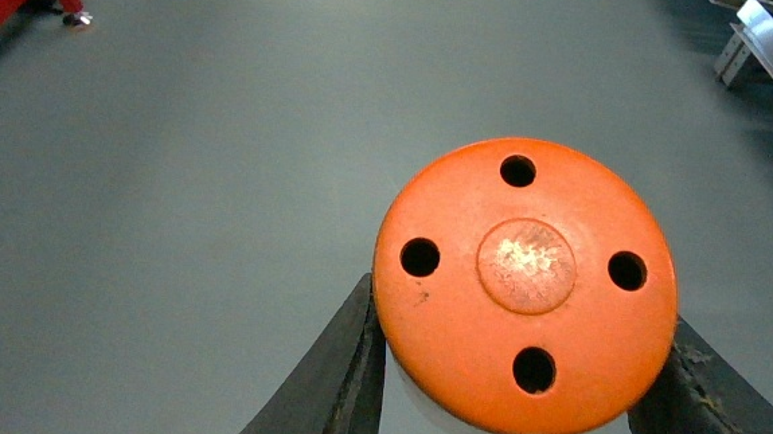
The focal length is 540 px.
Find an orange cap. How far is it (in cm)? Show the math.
Location: (523, 286)
Opposite edges: (374, 288), (675, 288)
Apparent size = 675 - 374 = 301 px
Real size: about 4.1 cm
Depth = focal length * real size / apparent size = 540 * 4.1 / 301 = 7.4 cm
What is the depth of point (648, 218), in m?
0.078
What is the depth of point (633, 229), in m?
0.076
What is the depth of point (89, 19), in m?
1.636
